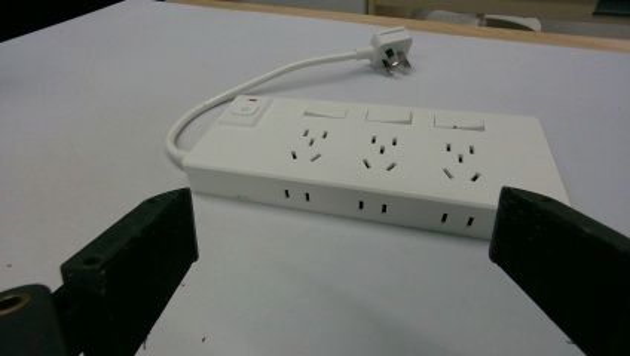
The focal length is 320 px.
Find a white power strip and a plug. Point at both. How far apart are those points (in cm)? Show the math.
White power strip: pixel (393, 165), depth ≈ 18.3 cm
Plug: pixel (390, 43), depth ≈ 29.6 cm
Difference in the image plane ≈ 12.0 cm
Depth difference = 29.6 - 18.3 = 11.3 cm
Distance = √(difference in the image plane² + depth difference²) = √(12.0² + 11.3²) = 16.5 cm
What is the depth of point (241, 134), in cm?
21.5
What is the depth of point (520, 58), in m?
0.315
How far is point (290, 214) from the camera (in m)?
0.193
